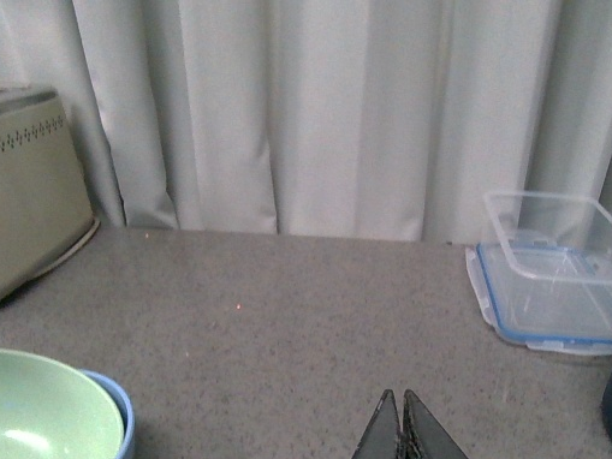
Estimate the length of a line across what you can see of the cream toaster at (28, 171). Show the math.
Physical size ≈ 21.3 cm
Opposite edges: (28, 87), (28, 280)
Apparent size = 280 − 87 = 193 px
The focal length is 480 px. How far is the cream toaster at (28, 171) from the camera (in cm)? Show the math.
Depth = focal length × physical size ÷ apparent size = 480 × 21.3 ÷ 193 = 53.0 cm
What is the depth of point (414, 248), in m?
0.63
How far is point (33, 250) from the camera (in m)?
0.53
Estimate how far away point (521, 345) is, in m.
0.45
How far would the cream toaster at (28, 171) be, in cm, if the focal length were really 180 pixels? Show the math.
Depth = focal length × physical size ÷ apparent size = 180 × 21.3 ÷ 193 = 19.9 cm
